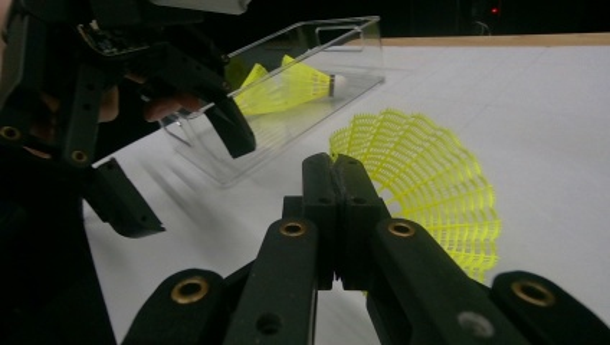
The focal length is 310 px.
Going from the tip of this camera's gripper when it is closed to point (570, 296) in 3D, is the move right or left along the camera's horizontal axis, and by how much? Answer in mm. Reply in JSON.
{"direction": "right", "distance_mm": 38}

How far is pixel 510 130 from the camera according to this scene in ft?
0.822

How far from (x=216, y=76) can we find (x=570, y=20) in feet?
5.361

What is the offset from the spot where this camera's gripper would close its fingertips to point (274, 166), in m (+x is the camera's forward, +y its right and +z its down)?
(0.190, -0.038, -0.013)

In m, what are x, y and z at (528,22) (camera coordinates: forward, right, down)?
(1.397, 1.010, -0.677)

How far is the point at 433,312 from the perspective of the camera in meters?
0.049

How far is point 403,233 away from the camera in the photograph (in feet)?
0.239

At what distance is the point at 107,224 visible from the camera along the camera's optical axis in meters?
0.299

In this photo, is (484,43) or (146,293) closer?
(146,293)

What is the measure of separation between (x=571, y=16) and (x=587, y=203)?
1542mm

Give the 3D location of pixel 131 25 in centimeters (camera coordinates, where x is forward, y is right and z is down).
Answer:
(15.0, -8.3, -7.1)

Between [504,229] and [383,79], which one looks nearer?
[504,229]

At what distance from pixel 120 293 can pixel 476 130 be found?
305 mm

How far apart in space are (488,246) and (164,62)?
0.192 m

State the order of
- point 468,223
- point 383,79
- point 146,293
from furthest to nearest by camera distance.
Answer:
point 383,79 > point 146,293 > point 468,223

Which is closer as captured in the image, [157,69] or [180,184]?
[157,69]

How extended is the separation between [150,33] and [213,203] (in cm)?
15.0

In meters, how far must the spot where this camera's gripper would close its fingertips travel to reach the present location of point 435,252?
0.052

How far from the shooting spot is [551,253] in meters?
0.160

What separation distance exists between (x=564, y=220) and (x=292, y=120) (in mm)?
232

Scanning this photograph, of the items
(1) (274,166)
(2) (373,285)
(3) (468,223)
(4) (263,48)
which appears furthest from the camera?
(4) (263,48)

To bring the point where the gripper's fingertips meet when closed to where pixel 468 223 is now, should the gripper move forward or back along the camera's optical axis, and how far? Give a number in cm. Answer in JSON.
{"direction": "forward", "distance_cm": 2.6}

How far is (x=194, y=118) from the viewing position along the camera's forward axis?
0.246 m

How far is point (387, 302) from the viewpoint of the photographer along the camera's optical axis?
7.1cm

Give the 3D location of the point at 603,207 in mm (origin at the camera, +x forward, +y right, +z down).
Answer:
(174, 167, 20)

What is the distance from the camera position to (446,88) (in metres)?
0.338

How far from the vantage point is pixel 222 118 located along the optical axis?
21.1cm
